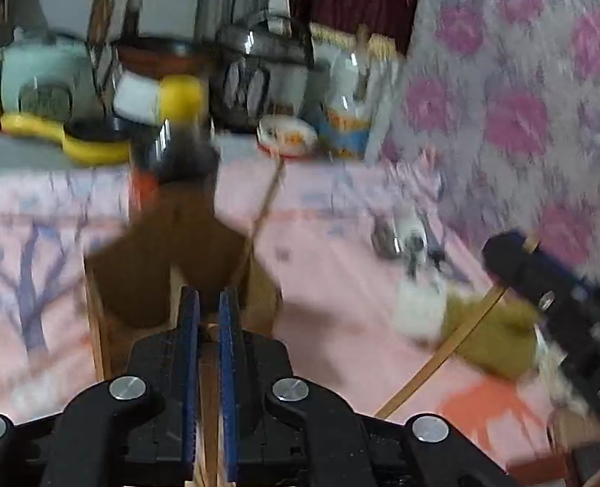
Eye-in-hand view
### Need depth of the spot at (77, 228) from the camera. (in millimeters)
554 millimetres.

### Pick the nearer of the spot at (447, 243) and the spot at (260, 288).
The spot at (260, 288).

### Is it the case that the spot at (72, 355) is closer to the camera than the spot at (542, 374)? Reply YES or NO.
YES.

### how far is it the spot at (542, 374) to the spot at (77, 228)
(in millimeters)
651 millimetres.

### Can you tell how far the spot at (99, 254) is from the camera, in millimeters?
312 millimetres.

### Please determine how far apart the spot at (9, 113) and the spot at (447, 243) are. (in millimeters)
895 millimetres.

### What's the depth to the spot at (9, 113), in millimeters?
762 millimetres.

### Straight-line distance, the spot at (99, 254) to the spot at (260, 288), in millimeters?
133 millimetres.

